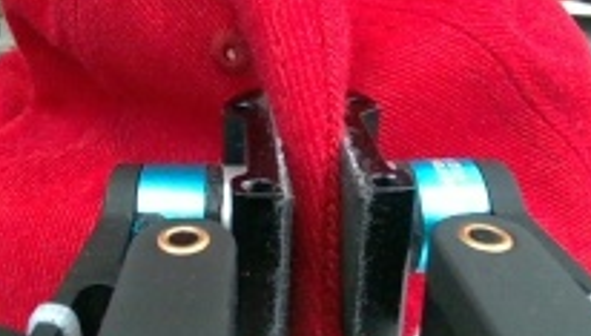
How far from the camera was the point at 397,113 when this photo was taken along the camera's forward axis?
0.449 ft

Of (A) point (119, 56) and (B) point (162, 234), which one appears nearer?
(B) point (162, 234)

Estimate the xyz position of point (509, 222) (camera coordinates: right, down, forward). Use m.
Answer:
(0.025, 0.006, 0.078)

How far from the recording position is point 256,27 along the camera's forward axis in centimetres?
9.4

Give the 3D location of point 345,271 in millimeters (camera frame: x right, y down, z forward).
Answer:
(7, 14, 90)

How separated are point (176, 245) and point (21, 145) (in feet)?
0.287

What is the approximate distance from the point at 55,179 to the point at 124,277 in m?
0.076

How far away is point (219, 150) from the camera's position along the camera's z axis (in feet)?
0.443

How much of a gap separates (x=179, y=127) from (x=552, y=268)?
8.9cm

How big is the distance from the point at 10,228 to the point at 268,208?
0.069 meters

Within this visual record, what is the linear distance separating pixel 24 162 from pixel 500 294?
11.0 cm

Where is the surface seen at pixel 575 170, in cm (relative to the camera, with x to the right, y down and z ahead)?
(6.2, 0.0, 14.6)

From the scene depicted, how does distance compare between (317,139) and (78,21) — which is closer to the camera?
(317,139)

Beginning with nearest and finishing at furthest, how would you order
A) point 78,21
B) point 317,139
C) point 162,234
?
point 162,234 → point 317,139 → point 78,21

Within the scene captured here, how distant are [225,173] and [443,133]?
2.55 inches

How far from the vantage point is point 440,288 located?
73 millimetres

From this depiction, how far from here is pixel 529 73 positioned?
0.462 ft

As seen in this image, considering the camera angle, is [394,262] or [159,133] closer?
[394,262]

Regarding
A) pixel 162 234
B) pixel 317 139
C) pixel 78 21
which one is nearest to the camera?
pixel 162 234

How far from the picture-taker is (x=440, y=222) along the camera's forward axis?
0.078 metres

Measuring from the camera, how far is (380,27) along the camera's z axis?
142 mm

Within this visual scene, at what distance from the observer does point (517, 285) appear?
67mm

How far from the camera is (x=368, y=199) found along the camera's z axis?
0.269ft
